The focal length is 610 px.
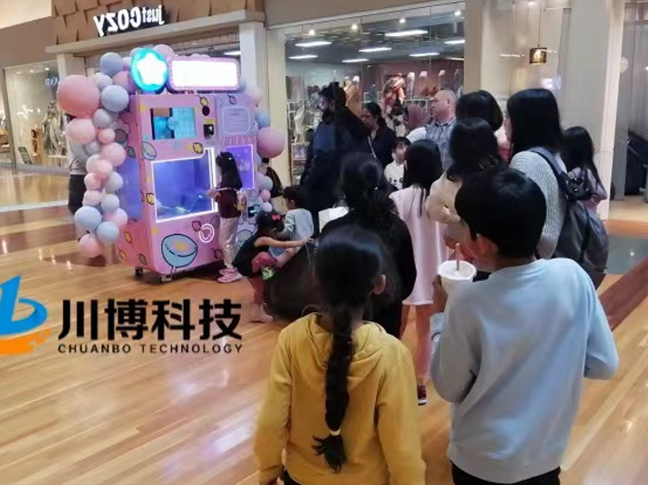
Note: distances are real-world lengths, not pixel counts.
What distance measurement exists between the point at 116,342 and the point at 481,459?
3.07 m

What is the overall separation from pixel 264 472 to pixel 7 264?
545cm

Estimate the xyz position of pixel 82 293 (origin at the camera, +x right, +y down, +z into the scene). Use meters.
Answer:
(-1.98, 0.42, 4.95)

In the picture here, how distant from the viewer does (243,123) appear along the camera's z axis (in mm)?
5514

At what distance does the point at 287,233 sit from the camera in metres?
4.12

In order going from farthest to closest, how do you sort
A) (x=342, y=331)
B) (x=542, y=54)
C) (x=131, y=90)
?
(x=542, y=54), (x=131, y=90), (x=342, y=331)

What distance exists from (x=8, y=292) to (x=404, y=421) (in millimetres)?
4668

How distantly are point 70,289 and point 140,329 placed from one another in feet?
4.47

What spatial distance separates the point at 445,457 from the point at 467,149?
1.26m

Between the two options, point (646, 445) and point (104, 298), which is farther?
point (104, 298)

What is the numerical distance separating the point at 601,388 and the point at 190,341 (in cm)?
240

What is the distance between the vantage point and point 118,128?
195 inches

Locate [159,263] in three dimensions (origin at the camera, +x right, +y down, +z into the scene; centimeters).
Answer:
(-138, 17, 507)

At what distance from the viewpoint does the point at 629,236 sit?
6.59m

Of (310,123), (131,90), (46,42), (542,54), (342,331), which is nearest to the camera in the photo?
(342,331)

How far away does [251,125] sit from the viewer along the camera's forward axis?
221 inches

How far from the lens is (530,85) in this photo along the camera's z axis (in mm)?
7847

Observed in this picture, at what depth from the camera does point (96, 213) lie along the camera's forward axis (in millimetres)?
4923

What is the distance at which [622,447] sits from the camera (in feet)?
8.56

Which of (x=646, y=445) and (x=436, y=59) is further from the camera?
(x=436, y=59)

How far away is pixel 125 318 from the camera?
433 cm

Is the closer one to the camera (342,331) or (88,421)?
(342,331)

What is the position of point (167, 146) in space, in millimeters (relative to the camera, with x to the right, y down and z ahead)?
(-1288, -788, 4972)
